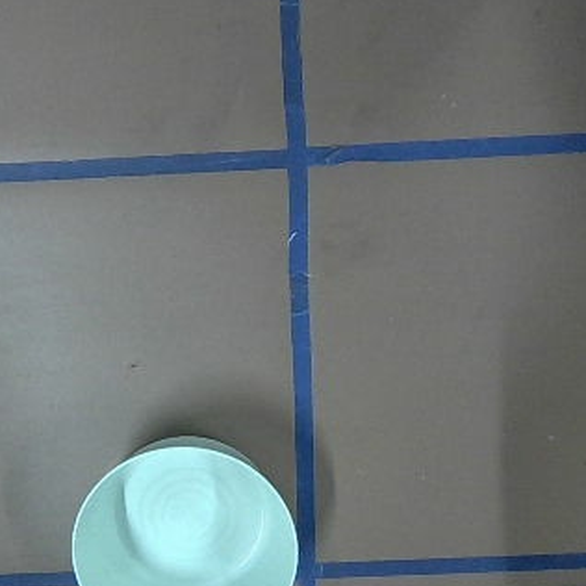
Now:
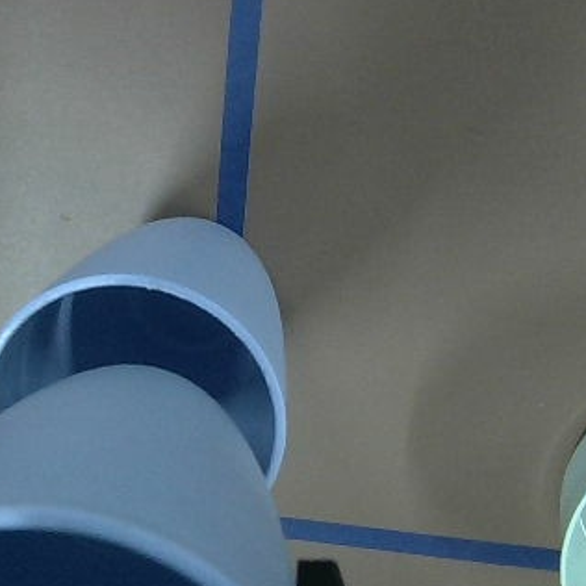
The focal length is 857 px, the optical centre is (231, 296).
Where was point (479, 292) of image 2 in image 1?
[23, 408]
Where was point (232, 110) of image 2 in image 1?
out of view
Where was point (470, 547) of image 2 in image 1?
[65, 577]
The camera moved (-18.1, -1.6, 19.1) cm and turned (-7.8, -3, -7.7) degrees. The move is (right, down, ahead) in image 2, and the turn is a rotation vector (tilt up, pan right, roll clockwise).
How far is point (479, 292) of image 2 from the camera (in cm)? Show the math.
In image 1: (23, 408)
Lens distortion: small
Without the rotation = (23, 408) rotated by (7.8, 3, 7.7) degrees = (66, 265)
Disparity in x = 66 - 479 = -413 px
Pixels from centre = 66 - 231 = -165 px
Depth = (focal length * move right - pixels from centre * move ahead) / disparity = (857 * (-18.1) - (-165) * 19.1) / (-413) = (-15511.7 - (-3151.5)) / (-413) = -12360.2 / (-413) = 29.9 cm
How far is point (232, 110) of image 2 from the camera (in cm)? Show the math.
In image 1: out of view, so can't triangulate
Estimated depth ≈ 28.7 cm
